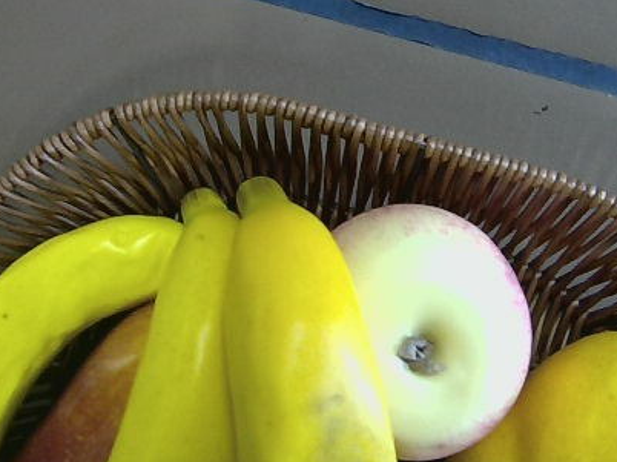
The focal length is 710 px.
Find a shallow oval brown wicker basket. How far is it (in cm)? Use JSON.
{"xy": [596, 264], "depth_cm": 25.1}
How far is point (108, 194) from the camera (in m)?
0.272
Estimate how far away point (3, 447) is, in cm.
24.8
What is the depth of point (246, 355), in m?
0.180
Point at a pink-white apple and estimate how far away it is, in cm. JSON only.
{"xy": [447, 313], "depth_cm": 20.5}
